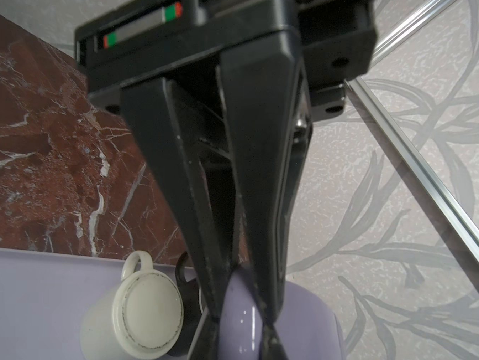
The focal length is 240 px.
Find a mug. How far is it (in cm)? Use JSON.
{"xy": [131, 327], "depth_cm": 22.8}
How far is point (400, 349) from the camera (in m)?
0.48
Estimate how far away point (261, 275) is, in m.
0.08
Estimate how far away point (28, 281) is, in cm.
25.1
